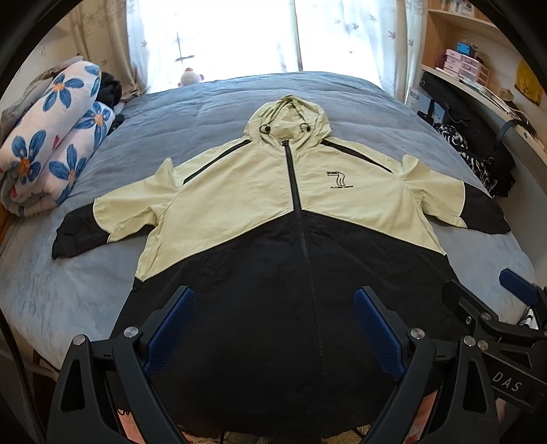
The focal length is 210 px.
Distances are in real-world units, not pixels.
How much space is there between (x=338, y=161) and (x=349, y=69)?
1119 mm

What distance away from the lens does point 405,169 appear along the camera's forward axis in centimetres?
44.3

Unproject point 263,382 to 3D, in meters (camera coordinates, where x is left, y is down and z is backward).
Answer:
(0.010, 0.179, -0.202)

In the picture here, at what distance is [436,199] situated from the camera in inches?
14.38

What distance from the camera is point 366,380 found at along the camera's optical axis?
7.38 inches

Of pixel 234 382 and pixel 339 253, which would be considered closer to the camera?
pixel 234 382

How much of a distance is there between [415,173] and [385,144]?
0.172 metres

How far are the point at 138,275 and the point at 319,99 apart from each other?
2.830 ft

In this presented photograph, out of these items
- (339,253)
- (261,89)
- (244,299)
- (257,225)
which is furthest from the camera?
(261,89)

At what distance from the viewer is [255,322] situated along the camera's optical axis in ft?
0.828

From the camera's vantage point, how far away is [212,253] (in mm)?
324

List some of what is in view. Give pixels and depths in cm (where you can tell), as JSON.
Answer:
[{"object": "rolled flower-print quilt", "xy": [51, 137]}, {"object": "hooded zip jacket", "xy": [239, 191], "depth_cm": 41.5}, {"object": "small plush toy", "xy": [190, 77], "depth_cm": 105.6}, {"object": "grey-blue cover", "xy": [212, 99], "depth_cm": 78.5}]

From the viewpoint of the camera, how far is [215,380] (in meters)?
0.202

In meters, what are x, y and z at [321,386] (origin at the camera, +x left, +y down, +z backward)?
(-0.057, 0.182, -0.192)

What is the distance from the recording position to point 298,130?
0.547 meters

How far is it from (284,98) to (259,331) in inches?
28.61

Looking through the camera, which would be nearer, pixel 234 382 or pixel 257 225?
pixel 234 382

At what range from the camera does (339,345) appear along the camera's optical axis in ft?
0.737
